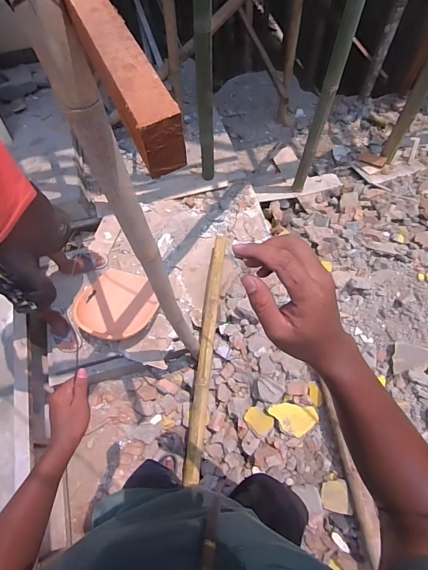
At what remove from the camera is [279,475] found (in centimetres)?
125.5

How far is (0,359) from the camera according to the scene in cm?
182.8

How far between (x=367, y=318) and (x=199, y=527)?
1.261 m

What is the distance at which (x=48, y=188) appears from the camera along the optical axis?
6.051ft

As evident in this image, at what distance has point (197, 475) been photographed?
4.384 ft

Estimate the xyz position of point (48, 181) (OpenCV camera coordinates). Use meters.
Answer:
(-0.928, -0.582, 1.874)

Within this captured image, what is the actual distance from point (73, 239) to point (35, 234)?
0.777m

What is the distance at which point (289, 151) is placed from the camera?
90.92 inches

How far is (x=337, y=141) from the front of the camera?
2.332 metres

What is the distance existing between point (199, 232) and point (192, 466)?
1.169 m

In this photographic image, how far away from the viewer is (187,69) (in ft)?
7.457

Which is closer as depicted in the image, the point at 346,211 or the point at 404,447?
the point at 404,447

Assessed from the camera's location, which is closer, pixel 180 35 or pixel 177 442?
pixel 177 442

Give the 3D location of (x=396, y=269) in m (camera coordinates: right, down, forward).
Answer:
(0.823, -0.072, 1.510)

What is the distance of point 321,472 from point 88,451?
1073mm

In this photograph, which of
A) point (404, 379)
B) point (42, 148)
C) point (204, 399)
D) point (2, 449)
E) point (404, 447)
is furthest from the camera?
point (42, 148)

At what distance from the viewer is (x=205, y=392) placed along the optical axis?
4.803ft

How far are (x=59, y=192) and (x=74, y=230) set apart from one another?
22.7 cm

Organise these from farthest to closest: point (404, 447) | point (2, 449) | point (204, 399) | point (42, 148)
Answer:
1. point (42, 148)
2. point (2, 449)
3. point (204, 399)
4. point (404, 447)

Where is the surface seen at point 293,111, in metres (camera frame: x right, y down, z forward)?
(0.598, -1.307, 2.522)

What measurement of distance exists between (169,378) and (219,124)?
167.7cm

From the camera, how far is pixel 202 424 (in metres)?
1.417

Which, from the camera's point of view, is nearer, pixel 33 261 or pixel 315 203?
pixel 33 261
